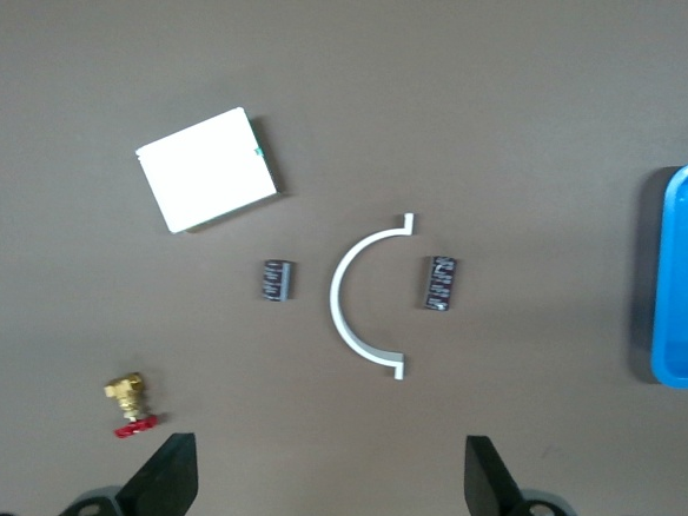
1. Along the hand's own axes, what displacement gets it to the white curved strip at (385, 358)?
Measured from the fingertips in the gripper's own frame, the white curved strip at (385, 358) lies 1.6 in right, 2.3 in down and 15.3 in forward.
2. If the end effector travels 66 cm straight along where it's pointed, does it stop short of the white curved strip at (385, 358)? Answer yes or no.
No.
